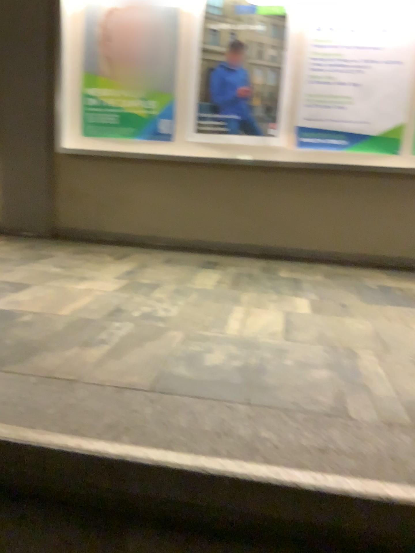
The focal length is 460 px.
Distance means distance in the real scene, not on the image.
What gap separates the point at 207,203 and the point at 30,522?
10.8ft

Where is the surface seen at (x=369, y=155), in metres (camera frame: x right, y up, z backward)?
(1.28, 0.91, -3.66)

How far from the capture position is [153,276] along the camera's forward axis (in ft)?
9.55

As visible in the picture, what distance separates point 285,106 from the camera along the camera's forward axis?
3.76 meters

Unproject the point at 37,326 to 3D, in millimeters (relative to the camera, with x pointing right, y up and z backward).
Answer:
(-663, -218, -1811)

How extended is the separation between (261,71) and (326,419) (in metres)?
3.22

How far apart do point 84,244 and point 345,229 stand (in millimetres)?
2237

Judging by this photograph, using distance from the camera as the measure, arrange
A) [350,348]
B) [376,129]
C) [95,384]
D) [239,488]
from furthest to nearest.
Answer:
1. [376,129]
2. [350,348]
3. [95,384]
4. [239,488]

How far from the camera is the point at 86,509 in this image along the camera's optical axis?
1.07m

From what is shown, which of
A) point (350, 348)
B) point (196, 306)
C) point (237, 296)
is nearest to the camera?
point (350, 348)

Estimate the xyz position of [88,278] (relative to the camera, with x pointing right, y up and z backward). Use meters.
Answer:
(-0.68, -0.05, -2.68)

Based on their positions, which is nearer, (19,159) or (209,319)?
(209,319)

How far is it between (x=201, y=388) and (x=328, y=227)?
2796mm

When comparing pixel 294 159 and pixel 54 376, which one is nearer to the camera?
pixel 54 376

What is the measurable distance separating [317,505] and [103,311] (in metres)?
1.35

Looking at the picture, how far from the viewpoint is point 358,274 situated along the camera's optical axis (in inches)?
134

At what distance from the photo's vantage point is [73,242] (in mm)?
4121

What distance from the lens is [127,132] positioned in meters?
4.09

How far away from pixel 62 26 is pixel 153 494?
4017mm

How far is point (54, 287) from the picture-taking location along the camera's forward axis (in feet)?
7.91

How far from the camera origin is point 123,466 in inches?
40.3

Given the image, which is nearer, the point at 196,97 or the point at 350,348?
the point at 350,348

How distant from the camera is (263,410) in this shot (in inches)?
50.1
